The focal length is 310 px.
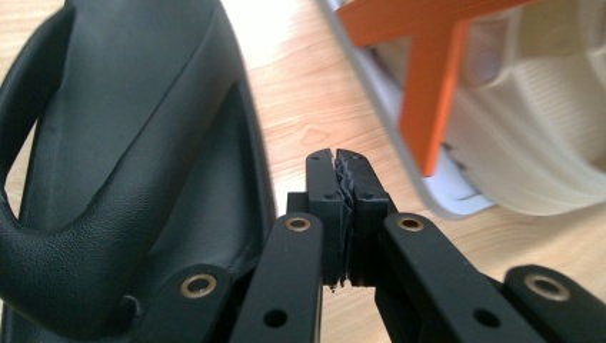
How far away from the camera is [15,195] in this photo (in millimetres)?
153

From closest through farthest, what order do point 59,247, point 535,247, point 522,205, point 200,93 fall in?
point 59,247 < point 200,93 < point 522,205 < point 535,247

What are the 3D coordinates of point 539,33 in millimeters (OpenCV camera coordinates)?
(155, -91, 202)

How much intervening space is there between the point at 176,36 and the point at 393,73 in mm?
149

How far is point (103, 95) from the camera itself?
181 mm

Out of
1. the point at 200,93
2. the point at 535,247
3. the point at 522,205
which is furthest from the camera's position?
the point at 535,247

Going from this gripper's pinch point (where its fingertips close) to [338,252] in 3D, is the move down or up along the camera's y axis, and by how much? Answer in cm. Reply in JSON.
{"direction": "down", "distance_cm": 1.9}

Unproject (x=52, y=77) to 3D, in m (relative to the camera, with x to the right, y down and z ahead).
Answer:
(-0.144, -0.054, 0.176)

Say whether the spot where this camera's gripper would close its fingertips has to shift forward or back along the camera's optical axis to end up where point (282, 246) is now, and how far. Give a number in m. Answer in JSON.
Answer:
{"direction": "back", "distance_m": 0.046}

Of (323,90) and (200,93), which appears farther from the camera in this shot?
(323,90)

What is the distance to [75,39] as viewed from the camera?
0.617 ft

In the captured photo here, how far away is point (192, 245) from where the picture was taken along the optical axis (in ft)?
0.496

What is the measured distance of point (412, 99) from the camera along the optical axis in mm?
188

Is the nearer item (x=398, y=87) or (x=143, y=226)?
(x=143, y=226)

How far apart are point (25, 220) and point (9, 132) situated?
0.043 m

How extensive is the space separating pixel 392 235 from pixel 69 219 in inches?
6.33

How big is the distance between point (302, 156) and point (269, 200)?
1.56 inches

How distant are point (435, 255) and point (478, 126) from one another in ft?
0.494

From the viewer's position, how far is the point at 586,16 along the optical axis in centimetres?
18.7

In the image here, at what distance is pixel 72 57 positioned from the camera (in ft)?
0.607

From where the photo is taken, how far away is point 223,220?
0.519 ft

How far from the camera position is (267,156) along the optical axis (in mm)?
190

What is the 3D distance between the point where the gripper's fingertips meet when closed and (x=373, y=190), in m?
0.031

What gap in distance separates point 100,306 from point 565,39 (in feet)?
0.924

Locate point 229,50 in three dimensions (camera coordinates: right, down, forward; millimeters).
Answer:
(-43, -70, 179)

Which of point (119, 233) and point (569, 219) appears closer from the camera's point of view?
point (119, 233)

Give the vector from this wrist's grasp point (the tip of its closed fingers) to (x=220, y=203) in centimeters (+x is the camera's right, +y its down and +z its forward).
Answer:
(-5.3, 1.5, 5.0)
